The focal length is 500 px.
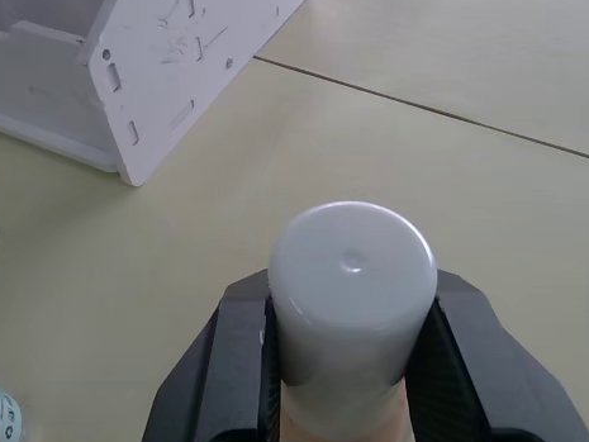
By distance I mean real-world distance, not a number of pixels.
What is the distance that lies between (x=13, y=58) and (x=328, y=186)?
0.14m

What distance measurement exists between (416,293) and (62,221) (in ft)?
0.64

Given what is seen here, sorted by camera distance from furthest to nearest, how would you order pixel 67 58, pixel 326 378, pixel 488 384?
pixel 67 58
pixel 326 378
pixel 488 384

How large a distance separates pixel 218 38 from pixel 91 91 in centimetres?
8.6

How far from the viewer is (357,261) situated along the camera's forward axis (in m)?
0.08

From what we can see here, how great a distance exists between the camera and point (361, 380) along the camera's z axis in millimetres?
82

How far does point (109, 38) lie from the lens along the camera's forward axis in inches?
7.14

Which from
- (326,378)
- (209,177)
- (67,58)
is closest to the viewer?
(326,378)

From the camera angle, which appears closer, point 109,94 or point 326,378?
point 326,378

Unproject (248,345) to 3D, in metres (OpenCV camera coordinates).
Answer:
(-0.007, 0.018, 0.071)

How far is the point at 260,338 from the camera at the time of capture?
72 millimetres

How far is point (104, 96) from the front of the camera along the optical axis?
190 millimetres

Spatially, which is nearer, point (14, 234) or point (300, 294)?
point (300, 294)

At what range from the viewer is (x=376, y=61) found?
29.7 centimetres

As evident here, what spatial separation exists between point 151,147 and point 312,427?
0.538 feet

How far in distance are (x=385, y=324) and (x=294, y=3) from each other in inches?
11.70

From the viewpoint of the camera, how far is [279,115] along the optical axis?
0.27 meters

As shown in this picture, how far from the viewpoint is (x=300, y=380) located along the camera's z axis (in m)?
0.09

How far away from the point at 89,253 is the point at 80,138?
0.178 feet

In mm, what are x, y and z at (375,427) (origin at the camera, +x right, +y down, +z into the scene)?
(18, 46, 110)

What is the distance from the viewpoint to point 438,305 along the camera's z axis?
77 millimetres

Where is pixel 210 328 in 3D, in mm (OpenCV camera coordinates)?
(-13, 16, 75)

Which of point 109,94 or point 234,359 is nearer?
point 234,359
